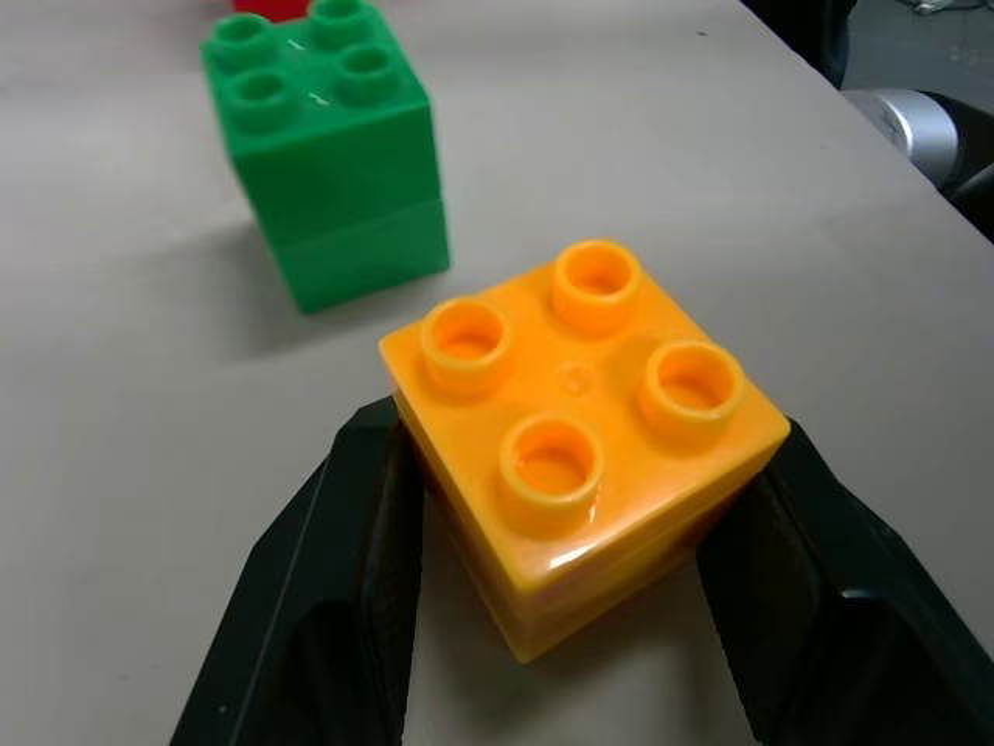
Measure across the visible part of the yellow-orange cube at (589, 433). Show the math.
Real span ~ 4.6 cm
Edge pixels: (502, 284), (669, 568)
Span in the image = sqrt((669 - 502)**2 + (568 - 284)**2) = 329 px
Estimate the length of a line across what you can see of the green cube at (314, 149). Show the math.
Real span ~ 2.9 cm
Edge pixels: (238, 174), (429, 112)
Span in the image = sqrt((429 - 238)**2 + (174 - 112)**2) = 201 px
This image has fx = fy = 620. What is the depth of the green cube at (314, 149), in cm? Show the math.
Distance = focal length * real span / span in the image = 620 * 2.9 / 201 = 8.9 cm
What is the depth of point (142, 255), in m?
0.12
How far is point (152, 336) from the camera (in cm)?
11.2
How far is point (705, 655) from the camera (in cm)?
8.1
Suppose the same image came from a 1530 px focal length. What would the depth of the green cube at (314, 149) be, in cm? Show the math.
Distance = focal length * real span / span in the image = 1530 * 2.9 / 201 = 22.1 cm
